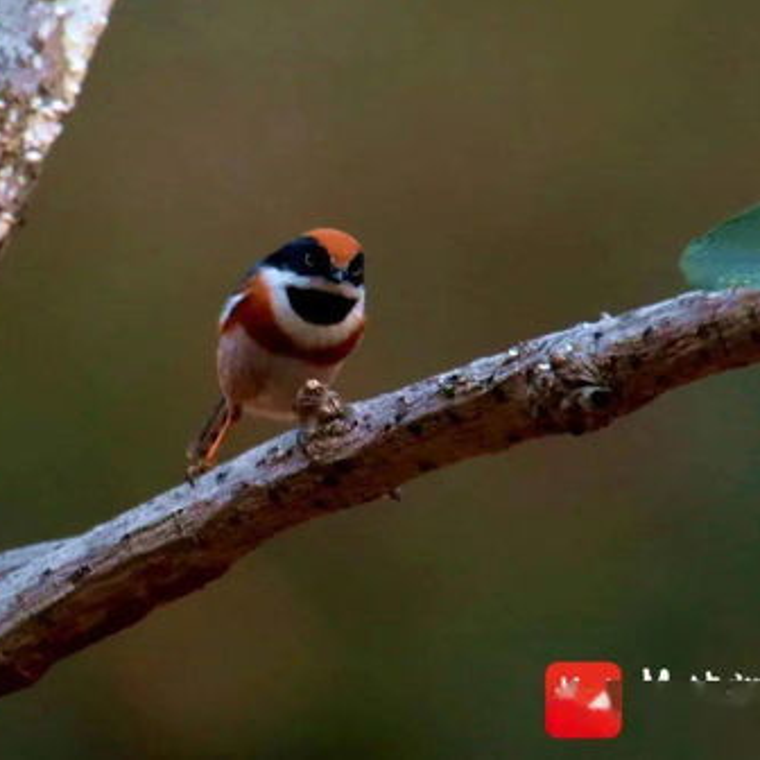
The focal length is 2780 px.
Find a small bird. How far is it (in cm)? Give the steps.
Position in the image: (283, 331)
Edge pixels: (188, 476), (349, 236)
Size in pixels = √((349 - 188)² + (476 - 236)²) = 289 px
Real size ≈ 9.0 cm
Distance = focal length · real size / size in pixels = 2780 · 9.0 / 289 = 86.6 cm
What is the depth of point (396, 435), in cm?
69.9
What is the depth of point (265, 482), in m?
0.727
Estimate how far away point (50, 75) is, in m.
0.910
